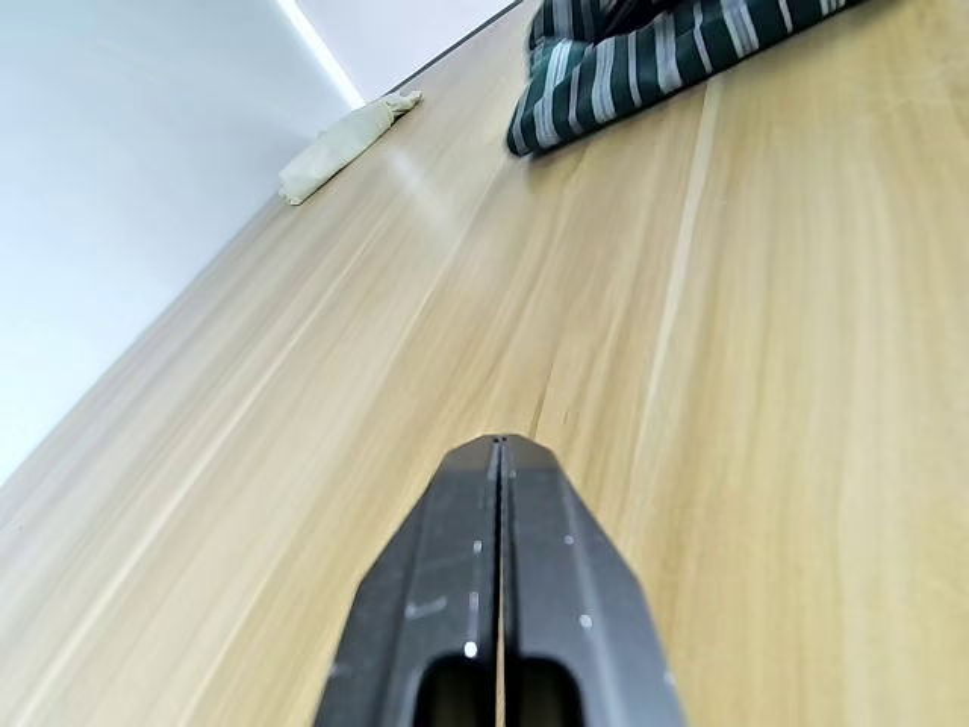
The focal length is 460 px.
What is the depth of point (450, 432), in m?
0.187
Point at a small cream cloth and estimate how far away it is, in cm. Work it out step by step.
Pixel: (344, 146)
Edge pixels: (279, 194), (399, 95)
Size in pixels = sqrt((399 - 279)**2 + (194 - 95)**2) = 156 px
Physical size ~ 21.6 cm
Distance from the camera = focal length * physical size / size in pixels = 460 * 21.6 / 156 = 63.7 cm
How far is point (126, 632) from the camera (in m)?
0.213
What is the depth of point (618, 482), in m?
0.137
